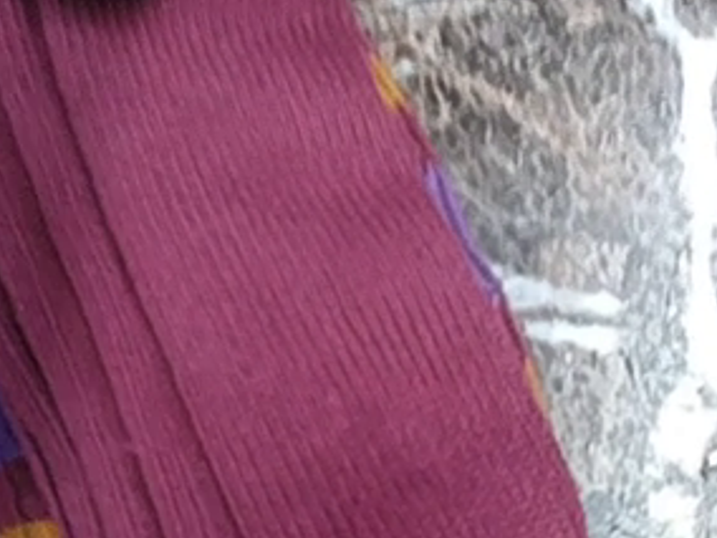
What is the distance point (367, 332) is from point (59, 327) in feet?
0.140

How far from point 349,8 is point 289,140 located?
0.95 inches

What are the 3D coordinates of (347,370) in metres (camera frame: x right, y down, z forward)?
(-0.001, 0.013, 0.115)

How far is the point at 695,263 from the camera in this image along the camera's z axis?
0.132 meters

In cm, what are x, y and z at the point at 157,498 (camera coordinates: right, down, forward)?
(-2.7, 3.1, 11.1)

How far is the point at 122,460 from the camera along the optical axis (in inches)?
4.46

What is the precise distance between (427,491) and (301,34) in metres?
0.068

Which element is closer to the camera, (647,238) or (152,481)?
(152,481)

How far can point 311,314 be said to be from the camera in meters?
0.116

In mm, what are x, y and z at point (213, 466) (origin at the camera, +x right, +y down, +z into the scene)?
(-19, 26, 112)

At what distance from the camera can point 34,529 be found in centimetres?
11.9

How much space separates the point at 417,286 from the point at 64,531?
0.061 meters

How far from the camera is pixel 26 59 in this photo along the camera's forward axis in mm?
116

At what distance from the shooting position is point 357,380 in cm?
11.5

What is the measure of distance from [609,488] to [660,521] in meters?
0.010

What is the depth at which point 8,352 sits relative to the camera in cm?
11.7

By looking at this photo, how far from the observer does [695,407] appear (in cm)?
12.9

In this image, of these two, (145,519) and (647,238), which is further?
(647,238)

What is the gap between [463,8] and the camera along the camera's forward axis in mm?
137

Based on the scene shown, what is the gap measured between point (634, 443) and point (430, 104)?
6.2cm
